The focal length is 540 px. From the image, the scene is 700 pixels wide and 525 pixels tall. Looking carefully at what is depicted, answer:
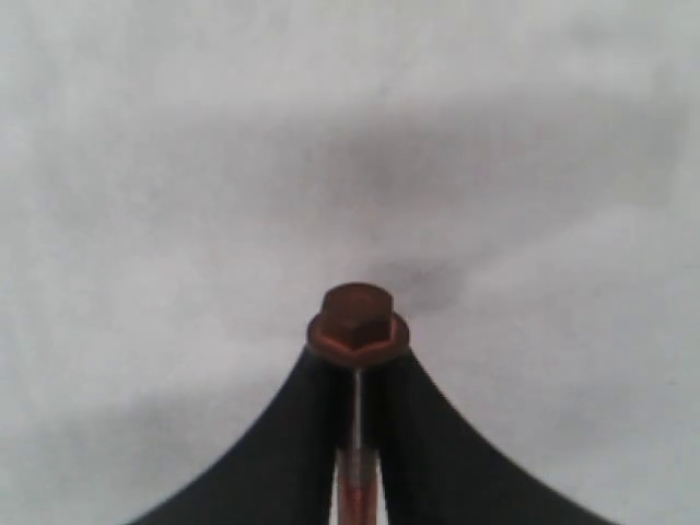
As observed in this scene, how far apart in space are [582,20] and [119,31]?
0.337 ft

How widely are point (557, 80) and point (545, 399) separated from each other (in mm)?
93

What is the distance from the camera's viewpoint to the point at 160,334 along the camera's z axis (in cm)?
13.6

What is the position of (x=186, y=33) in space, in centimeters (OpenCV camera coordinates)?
(-3.4, -4.3, 11.4)

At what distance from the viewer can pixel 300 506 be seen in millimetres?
61

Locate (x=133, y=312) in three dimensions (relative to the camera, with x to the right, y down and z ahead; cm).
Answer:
(-5.3, 1.8, 13.3)

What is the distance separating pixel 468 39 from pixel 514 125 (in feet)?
0.079

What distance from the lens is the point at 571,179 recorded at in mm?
142

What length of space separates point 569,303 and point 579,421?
0.137 feet

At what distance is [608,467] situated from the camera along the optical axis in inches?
6.95

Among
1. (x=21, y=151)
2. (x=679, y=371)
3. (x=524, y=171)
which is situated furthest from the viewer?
(x=679, y=371)

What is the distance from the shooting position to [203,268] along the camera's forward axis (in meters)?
0.133

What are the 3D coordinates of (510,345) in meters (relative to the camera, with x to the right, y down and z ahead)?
(0.046, 0.030, 0.156)

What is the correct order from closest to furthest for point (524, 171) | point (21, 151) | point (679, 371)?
1. point (21, 151)
2. point (524, 171)
3. point (679, 371)

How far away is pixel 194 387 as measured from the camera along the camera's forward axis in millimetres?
143

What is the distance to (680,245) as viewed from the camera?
15.5 centimetres

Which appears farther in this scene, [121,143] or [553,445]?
[553,445]

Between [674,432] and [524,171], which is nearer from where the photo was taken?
[524,171]

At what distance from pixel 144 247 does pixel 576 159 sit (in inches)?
4.33

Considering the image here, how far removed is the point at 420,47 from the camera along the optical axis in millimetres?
123

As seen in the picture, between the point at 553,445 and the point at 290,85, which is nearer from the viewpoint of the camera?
the point at 290,85

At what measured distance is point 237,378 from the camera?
0.472 ft

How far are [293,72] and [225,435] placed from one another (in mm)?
98
